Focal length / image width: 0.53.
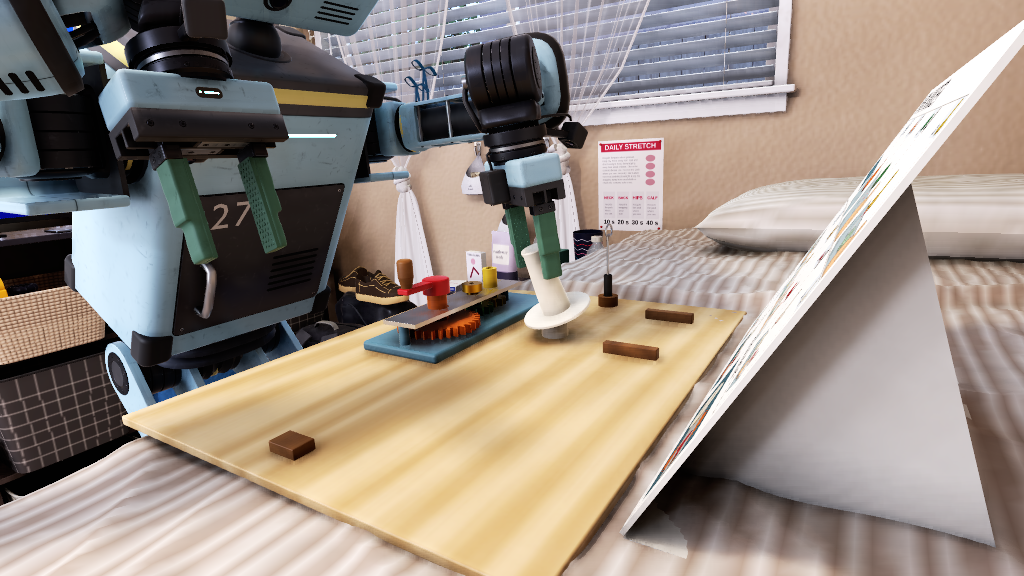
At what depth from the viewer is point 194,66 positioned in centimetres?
39.5

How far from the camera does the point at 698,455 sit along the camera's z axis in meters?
0.377

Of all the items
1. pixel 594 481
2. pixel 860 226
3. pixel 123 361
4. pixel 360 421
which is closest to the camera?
pixel 860 226

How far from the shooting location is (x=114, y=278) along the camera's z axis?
80.1cm

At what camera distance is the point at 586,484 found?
367 millimetres

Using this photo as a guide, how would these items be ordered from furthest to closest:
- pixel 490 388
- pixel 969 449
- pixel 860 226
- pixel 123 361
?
pixel 123 361 > pixel 490 388 > pixel 969 449 > pixel 860 226

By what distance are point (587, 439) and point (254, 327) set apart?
0.734 meters

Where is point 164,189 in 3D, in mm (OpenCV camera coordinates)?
(-250, -71, 398)

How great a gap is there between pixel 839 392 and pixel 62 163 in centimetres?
77.1

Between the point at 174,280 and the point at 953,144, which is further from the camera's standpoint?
the point at 953,144

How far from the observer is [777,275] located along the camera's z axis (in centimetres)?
92.9

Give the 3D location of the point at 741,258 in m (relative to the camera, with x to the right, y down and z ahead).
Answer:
(0.444, -0.057, 1.070)

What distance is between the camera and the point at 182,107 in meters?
0.390

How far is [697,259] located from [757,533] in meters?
0.837

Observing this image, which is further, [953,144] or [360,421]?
[953,144]

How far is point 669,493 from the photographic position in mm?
358

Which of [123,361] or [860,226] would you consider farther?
[123,361]

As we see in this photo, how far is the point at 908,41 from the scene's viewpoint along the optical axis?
4.244ft

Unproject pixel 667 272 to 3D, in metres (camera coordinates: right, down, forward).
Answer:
(0.289, -0.029, 1.029)

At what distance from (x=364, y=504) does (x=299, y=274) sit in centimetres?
69.1

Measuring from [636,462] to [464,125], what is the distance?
685 millimetres

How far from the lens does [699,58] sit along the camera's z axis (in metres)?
1.541

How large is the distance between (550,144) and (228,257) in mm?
1232
